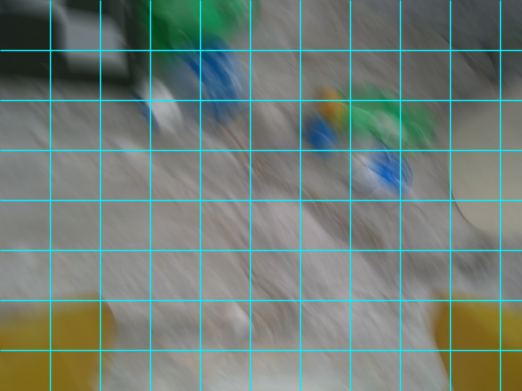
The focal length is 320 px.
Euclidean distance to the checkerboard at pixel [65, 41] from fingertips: 0.261m.
